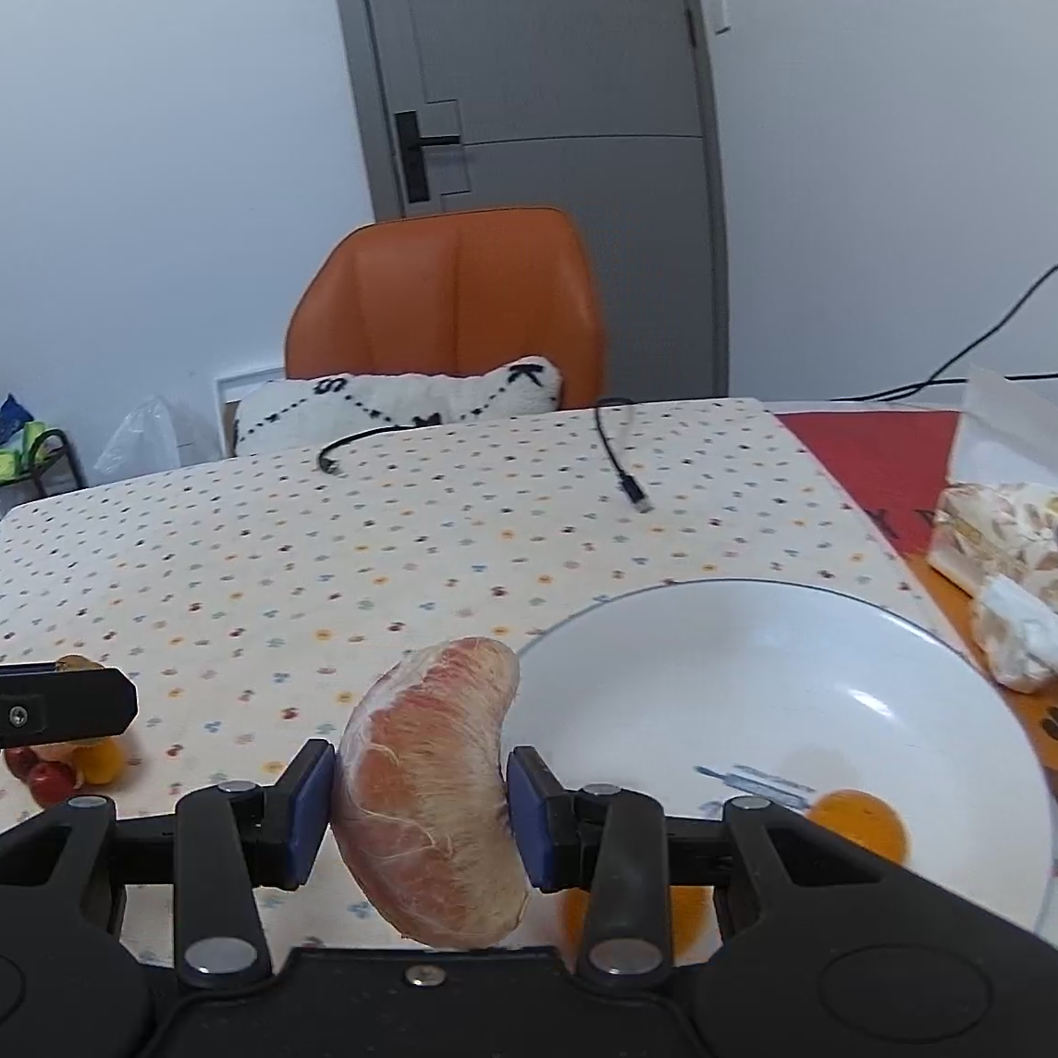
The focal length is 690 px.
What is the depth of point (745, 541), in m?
0.362
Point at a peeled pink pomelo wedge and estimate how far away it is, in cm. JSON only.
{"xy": [423, 835], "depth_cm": 11.0}
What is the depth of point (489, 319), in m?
0.902
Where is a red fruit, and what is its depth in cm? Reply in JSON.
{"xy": [53, 781], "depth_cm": 26.1}
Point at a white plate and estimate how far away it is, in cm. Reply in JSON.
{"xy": [654, 689], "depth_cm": 26.2}
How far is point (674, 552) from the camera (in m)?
0.365
